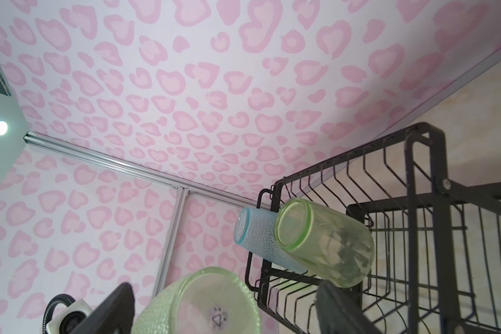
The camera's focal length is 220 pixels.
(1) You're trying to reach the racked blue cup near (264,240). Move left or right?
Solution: right
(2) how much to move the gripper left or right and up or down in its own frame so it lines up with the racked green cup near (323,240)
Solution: 11.2 cm right and 8.7 cm down
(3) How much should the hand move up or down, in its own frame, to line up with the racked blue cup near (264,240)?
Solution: 15.3 cm down
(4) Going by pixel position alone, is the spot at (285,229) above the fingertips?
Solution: yes
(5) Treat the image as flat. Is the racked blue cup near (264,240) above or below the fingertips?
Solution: above
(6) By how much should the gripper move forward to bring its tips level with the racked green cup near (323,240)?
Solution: 12.1 cm
